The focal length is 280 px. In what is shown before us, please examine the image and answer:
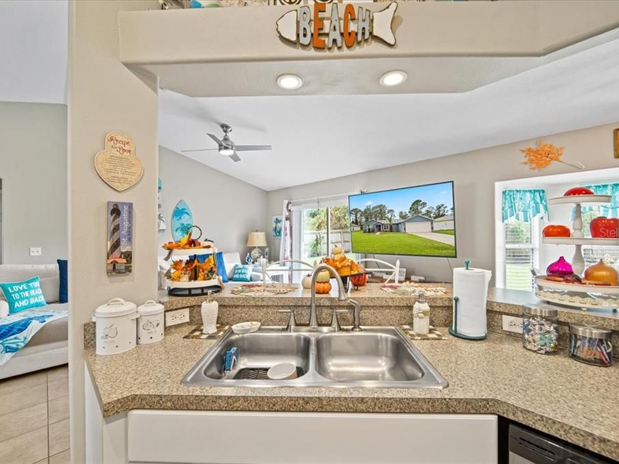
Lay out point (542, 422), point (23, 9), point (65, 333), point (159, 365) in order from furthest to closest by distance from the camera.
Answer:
1. point (65, 333)
2. point (23, 9)
3. point (159, 365)
4. point (542, 422)

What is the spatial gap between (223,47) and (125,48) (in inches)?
18.5

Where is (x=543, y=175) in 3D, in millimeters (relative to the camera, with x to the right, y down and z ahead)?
(2281, -556, 2743)

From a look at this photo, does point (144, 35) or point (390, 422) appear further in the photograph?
point (144, 35)

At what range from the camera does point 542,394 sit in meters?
0.85

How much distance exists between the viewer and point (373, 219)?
3604mm

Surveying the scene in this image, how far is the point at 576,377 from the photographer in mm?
956

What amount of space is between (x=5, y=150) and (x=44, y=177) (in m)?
0.50

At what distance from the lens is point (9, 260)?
356 cm

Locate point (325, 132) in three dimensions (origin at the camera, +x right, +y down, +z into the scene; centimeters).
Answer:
(18, -113, 314)

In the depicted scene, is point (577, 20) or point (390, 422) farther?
point (577, 20)

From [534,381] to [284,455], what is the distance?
33.2 inches

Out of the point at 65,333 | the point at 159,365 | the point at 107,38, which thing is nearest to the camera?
the point at 159,365

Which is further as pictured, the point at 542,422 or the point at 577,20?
the point at 577,20

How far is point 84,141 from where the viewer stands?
120 centimetres

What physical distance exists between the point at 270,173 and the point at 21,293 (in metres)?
3.64

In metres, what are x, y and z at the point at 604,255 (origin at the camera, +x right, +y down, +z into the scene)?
(2.77, 0.22, 2.64)

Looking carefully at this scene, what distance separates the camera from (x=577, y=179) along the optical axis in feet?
8.83

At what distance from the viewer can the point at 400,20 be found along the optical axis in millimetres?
1234

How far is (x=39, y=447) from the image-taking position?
5.76 ft

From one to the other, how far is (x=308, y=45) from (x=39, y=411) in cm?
314

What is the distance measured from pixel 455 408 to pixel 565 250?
2.92 m

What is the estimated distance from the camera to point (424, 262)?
11.7 feet
